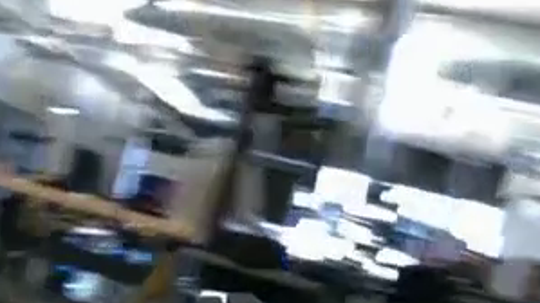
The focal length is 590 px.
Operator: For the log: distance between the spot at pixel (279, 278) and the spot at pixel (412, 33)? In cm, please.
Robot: That's roughly 381.0 cm.
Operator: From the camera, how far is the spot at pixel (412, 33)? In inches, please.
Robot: Close to 179.4 in.
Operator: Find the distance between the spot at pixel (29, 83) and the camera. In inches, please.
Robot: About 178.9 in from the camera.
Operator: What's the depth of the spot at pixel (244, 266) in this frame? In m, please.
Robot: Its depth is about 1.049 m.
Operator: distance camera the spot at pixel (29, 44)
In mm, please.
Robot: Approximately 4557 mm.
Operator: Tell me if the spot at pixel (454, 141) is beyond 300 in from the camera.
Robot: No.
